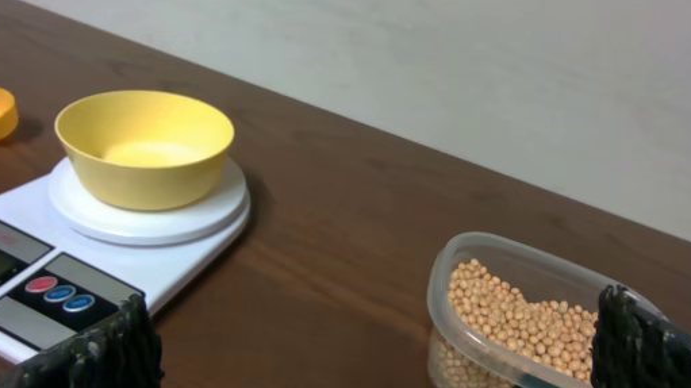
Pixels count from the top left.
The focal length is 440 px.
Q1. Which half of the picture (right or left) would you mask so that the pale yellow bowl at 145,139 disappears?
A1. left

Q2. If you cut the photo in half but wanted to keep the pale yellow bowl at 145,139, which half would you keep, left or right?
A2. left

